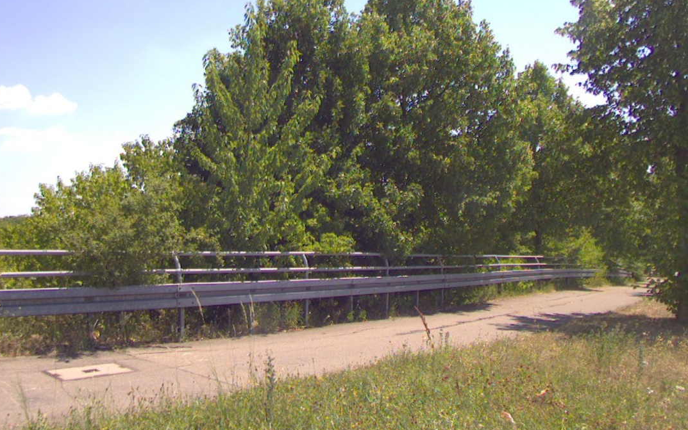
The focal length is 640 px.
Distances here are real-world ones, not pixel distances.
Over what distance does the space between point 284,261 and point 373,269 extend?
3504mm

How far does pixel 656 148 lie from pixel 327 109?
6.25 metres

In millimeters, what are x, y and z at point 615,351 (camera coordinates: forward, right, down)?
(8096, 3186, 1574)

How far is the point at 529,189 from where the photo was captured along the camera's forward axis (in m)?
26.8

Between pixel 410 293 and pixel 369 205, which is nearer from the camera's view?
pixel 369 205

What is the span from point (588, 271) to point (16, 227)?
23.5m

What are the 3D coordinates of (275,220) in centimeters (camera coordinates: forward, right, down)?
(1096, -120, 8)

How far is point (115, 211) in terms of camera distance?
7.67 m

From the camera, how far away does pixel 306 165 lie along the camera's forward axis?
39.2 ft

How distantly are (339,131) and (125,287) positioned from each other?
24.5 ft

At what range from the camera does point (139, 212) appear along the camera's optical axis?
28.7ft

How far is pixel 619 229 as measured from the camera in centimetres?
3422

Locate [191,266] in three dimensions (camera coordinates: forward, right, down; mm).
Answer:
(8523, -2092, 688)

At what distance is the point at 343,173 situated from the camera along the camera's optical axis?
12.3m

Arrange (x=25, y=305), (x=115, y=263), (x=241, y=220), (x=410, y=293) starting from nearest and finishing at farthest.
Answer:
(x=25, y=305)
(x=115, y=263)
(x=241, y=220)
(x=410, y=293)

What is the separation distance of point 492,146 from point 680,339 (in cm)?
645

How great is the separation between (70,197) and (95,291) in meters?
2.77

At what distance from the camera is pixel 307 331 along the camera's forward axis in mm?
9467

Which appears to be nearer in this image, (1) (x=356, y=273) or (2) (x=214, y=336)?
(2) (x=214, y=336)

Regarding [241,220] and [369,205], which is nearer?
[241,220]

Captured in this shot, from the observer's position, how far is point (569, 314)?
1371cm

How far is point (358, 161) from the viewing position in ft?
46.4

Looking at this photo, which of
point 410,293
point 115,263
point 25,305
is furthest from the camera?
point 410,293
